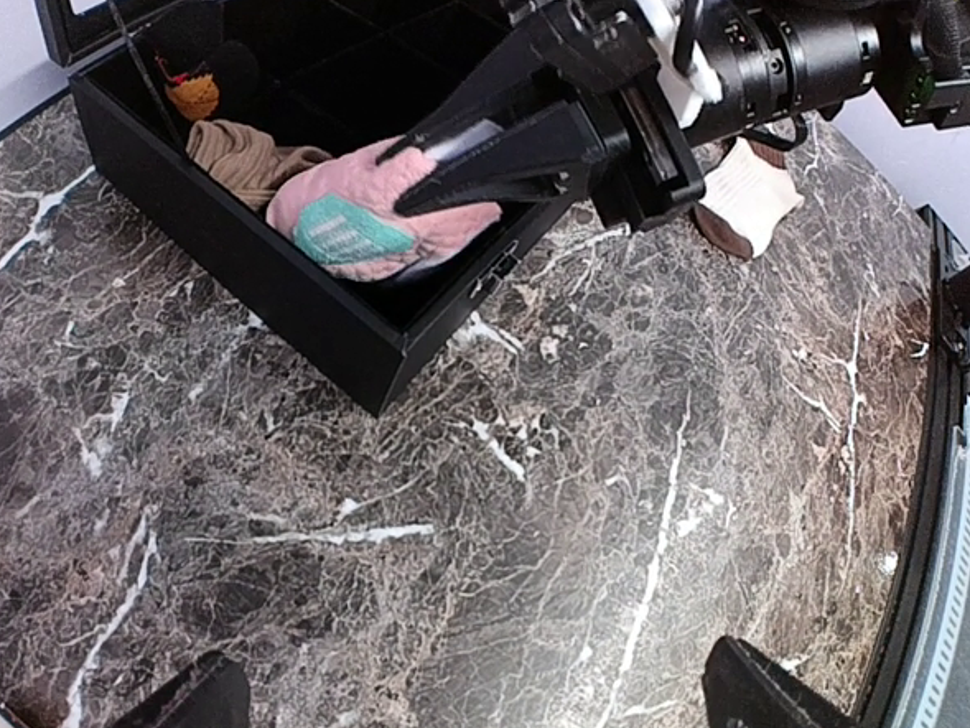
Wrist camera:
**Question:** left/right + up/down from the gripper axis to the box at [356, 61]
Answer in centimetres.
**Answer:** Left by 7 cm and up by 14 cm.

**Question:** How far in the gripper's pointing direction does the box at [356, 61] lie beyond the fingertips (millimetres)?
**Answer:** 291 mm.

